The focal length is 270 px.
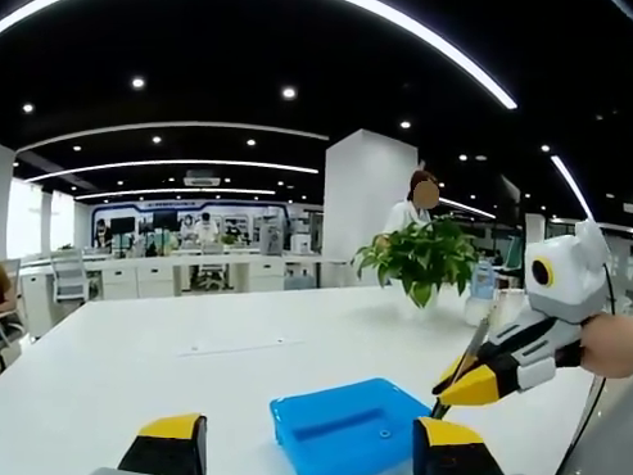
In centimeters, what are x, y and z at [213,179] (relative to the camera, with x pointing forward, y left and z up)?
(530.7, 211.4, 128.7)

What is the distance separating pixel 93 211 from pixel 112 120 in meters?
3.158

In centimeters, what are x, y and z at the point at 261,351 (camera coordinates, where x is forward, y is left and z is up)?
(52.7, 11.8, -23.8)

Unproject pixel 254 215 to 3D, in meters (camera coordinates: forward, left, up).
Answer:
(5.502, 1.263, 0.486)

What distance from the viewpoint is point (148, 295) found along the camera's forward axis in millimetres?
2216

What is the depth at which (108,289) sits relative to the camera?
2031 mm

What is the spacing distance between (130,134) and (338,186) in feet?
10.957

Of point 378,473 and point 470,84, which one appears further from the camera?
point 470,84

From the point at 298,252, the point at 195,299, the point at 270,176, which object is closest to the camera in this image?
the point at 195,299

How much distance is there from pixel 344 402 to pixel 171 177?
5952 mm

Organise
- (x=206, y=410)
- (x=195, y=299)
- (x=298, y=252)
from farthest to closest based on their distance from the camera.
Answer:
(x=298, y=252)
(x=195, y=299)
(x=206, y=410)

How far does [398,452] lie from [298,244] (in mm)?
3728

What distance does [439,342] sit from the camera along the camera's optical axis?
600 mm

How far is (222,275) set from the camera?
15.608ft

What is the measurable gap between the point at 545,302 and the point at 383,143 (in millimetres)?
3592

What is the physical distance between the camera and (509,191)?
173.5cm

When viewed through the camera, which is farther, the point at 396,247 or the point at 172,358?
the point at 396,247

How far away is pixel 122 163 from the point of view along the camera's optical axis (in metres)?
4.011

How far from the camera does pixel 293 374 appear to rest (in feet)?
1.423

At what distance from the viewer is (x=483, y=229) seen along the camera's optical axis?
14.997 feet

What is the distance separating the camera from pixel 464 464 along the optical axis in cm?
5.4

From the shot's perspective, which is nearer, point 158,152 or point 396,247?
point 396,247

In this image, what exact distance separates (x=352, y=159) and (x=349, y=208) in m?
0.676
